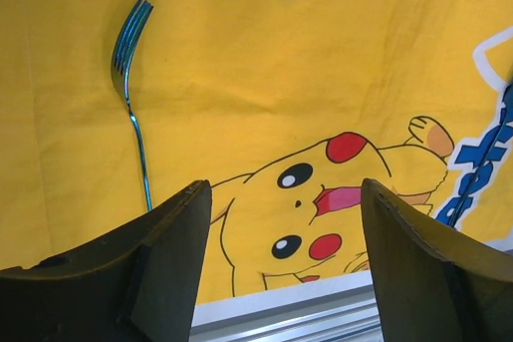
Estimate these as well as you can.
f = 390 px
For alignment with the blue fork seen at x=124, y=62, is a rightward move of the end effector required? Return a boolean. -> false
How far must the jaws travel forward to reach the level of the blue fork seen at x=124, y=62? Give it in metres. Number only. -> 0.077
